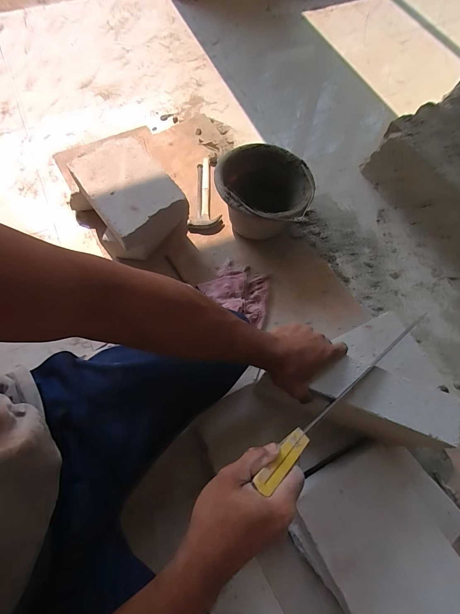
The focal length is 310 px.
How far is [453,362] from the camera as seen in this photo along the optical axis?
76.7 centimetres

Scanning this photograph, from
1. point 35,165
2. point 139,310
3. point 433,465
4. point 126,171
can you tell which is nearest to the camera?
point 139,310

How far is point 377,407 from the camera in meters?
0.46

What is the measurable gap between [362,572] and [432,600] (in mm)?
109

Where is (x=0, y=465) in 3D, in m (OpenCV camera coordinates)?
(-0.168, 0.116, 0.224)

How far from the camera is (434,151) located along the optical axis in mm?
814

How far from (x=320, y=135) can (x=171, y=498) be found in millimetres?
1358

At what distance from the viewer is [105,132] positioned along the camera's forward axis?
1067mm

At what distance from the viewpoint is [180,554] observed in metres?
0.27

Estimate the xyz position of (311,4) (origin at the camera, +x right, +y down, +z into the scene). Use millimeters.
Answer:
(383, -1429, 1444)

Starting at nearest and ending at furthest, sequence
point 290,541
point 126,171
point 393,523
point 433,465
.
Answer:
point 393,523
point 290,541
point 433,465
point 126,171

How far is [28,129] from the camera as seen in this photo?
1056 mm

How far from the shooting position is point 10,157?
3.323ft

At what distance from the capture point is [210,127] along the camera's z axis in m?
1.06

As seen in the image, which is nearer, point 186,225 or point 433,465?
point 433,465

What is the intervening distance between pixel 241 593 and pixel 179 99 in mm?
1439

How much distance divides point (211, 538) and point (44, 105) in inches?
55.67

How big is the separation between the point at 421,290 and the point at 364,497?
57.3cm

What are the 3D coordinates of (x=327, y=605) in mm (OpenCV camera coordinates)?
(179, 549, 563)

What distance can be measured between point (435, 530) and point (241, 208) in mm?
724

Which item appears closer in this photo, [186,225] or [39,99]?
[186,225]

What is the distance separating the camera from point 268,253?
0.85 m

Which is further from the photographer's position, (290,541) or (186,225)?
(186,225)
